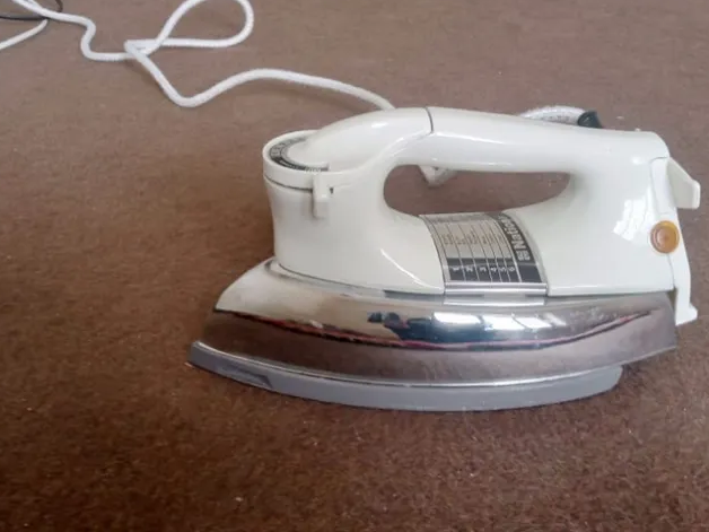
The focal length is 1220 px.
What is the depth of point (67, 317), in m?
0.629
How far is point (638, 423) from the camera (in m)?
0.571
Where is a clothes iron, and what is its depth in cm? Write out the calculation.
Position in the image: (456, 266)
Edge pixels: (221, 297), (682, 238)
Size in pixels = √((682 − 221)² + (297 − 238)²) = 465 px
Physical size ≈ 21.5 cm
Depth = focal length × physical size / size in pixels = 1220 × 21.5 / 465 = 56.4 cm
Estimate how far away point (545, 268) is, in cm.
57.0
